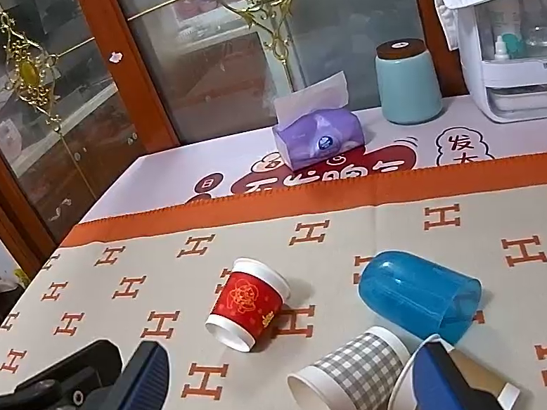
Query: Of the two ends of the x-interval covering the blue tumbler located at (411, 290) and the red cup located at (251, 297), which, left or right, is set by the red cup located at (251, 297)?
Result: left
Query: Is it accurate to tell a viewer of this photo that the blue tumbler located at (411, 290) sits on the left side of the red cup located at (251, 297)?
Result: no
